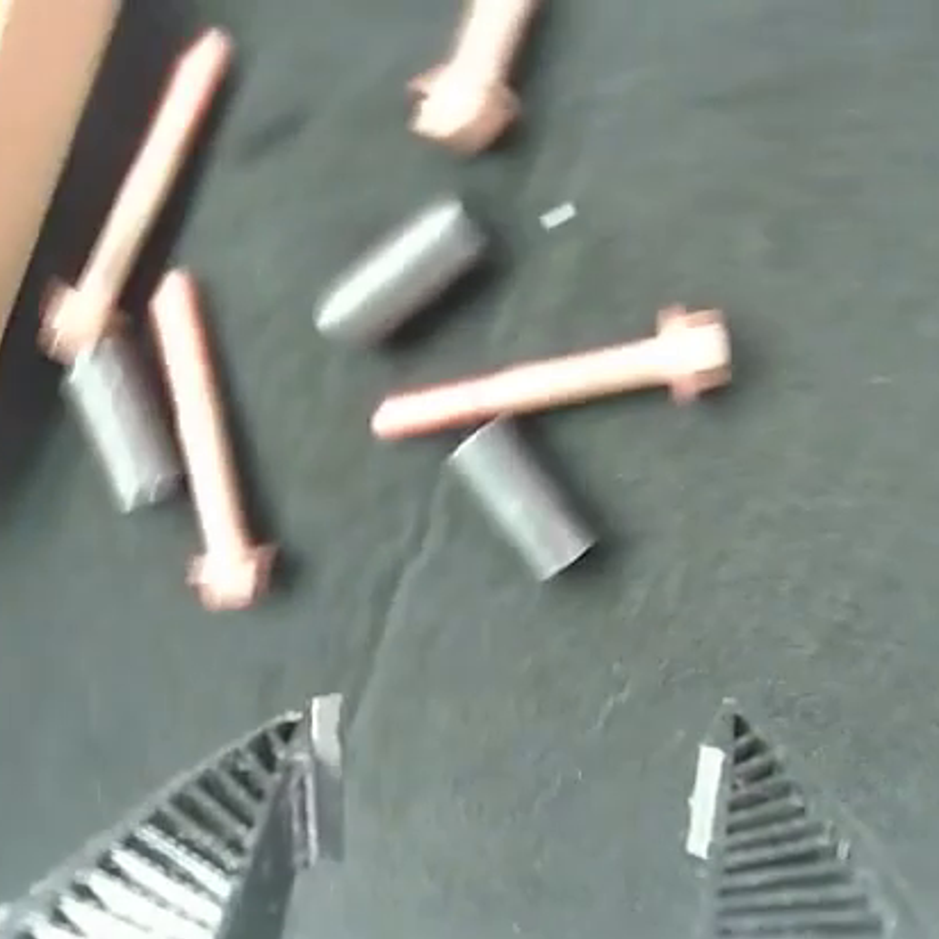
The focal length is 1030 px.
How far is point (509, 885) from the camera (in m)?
0.257
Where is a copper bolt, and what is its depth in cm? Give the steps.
Position in the image: (684, 358)
Edges: (411, 389), (727, 347)
Size in pixels = √((727 - 411)² + (389 - 347)²) = 319 px
Actual size ≈ 6.7 cm
Depth = focal length × actual size / size in pixels = 1030 × 6.7 / 319 = 21.6 cm
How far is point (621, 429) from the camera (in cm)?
22.0
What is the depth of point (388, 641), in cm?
24.4
